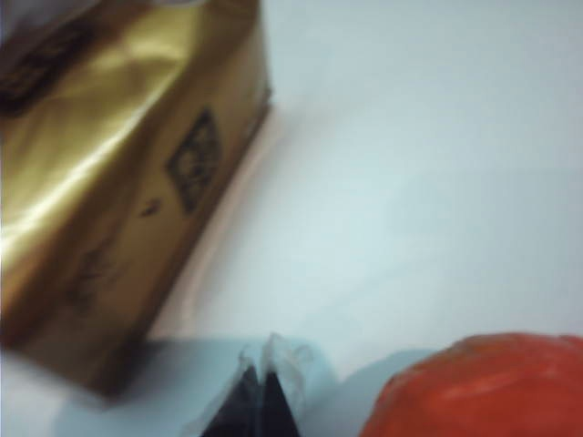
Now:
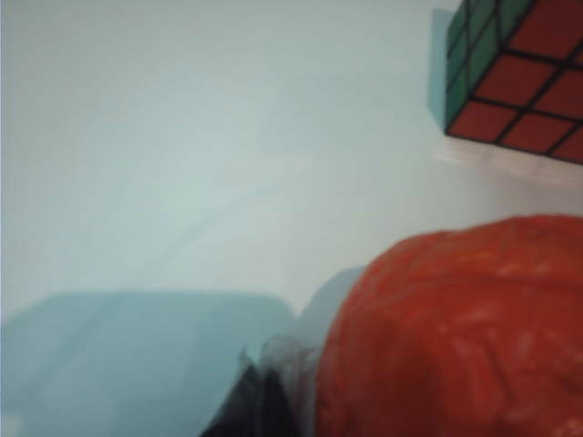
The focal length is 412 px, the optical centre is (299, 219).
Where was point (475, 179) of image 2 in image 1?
out of view
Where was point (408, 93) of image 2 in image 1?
out of view
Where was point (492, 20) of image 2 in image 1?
out of view
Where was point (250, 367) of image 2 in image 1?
on the gripper
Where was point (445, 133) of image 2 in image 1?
out of view
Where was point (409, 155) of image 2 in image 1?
out of view
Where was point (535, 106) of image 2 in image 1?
out of view
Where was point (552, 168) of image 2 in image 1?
out of view
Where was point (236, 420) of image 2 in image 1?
on the gripper
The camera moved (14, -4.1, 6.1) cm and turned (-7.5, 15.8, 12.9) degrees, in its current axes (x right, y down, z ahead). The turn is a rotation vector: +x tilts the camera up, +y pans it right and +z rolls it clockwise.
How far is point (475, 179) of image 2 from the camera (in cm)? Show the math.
Match in image 1: out of view, so can't triangulate
Estimated depth ≈ 14.3 cm
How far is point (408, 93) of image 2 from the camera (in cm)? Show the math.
Match in image 1: out of view, so can't triangulate
Estimated depth ≈ 15.6 cm
